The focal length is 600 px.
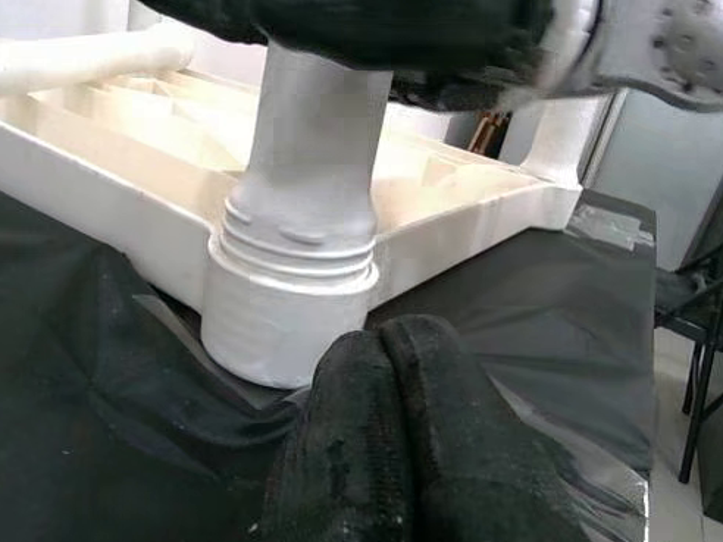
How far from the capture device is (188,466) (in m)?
0.158

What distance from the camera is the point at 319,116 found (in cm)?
16.6

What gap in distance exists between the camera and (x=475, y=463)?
0.062m

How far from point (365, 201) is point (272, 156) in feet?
0.112

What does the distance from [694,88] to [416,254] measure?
0.133 m

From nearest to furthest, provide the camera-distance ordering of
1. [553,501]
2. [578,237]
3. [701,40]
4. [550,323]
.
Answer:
1. [553,501]
2. [701,40]
3. [550,323]
4. [578,237]

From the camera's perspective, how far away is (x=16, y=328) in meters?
0.191

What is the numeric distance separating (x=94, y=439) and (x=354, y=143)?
11.0cm

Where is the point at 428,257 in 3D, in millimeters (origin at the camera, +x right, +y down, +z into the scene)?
(35, -7, 306)

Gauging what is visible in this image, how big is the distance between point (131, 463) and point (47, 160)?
16.5cm

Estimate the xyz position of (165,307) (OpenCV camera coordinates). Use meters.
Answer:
(-0.085, 0.016, 0.256)

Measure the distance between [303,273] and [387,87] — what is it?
61 millimetres

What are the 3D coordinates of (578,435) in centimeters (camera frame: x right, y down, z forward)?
(8.5, 6.4, 23.1)

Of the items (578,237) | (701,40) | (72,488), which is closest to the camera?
(72,488)

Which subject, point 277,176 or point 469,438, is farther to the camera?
point 277,176

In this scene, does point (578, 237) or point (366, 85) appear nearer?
point (366, 85)

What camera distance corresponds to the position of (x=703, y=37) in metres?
0.200

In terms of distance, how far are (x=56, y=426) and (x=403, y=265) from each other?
0.166 metres

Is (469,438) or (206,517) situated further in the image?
(206,517)

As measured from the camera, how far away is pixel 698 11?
198 mm

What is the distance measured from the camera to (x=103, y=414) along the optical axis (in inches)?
6.55

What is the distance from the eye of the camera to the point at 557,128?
0.495 meters

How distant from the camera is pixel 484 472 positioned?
0.061 metres
